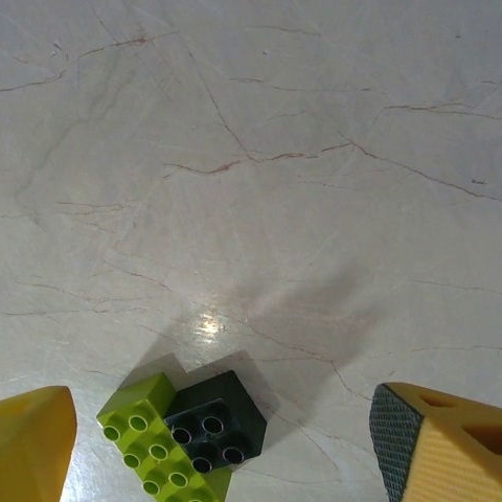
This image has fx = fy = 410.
Side to side, the width of the black cube near 213,418 is about 3.6 cm.
